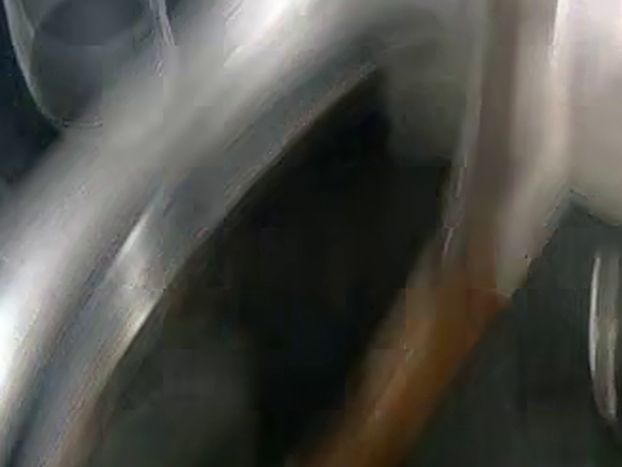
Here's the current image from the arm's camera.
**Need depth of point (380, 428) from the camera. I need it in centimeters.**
16.2 centimeters

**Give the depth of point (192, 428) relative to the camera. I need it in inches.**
3.2 inches

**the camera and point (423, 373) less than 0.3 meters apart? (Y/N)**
Y

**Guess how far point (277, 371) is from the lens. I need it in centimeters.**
16.4 centimeters

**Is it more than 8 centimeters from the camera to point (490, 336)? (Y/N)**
Y

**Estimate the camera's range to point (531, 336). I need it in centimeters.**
18.6 centimeters

